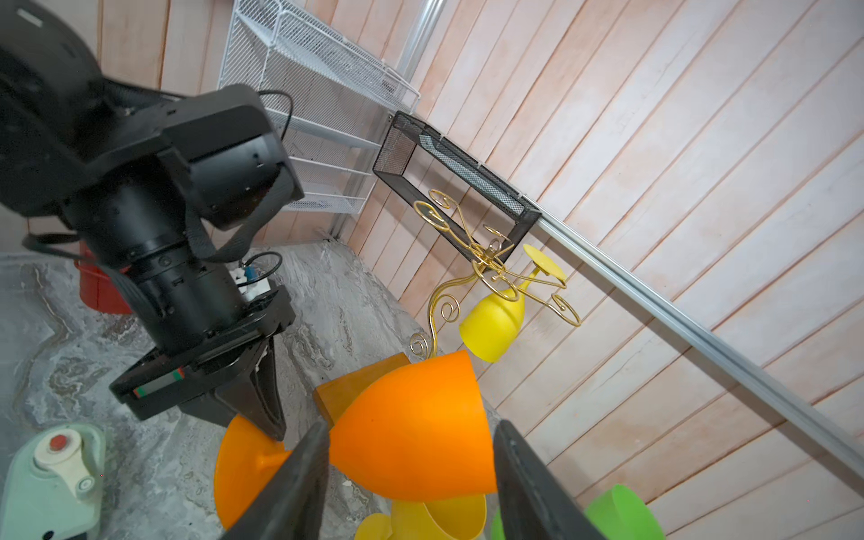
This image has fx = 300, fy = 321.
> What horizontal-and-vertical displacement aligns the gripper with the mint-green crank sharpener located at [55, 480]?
left 29.5 cm, down 16.9 cm
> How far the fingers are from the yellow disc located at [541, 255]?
42.4 cm
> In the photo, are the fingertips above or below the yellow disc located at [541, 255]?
below
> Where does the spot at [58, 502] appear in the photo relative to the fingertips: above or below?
below
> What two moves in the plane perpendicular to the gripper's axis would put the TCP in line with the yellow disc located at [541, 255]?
right 19.3 cm, down 10.6 cm
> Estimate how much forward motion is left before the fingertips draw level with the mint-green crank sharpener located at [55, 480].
8.2 cm
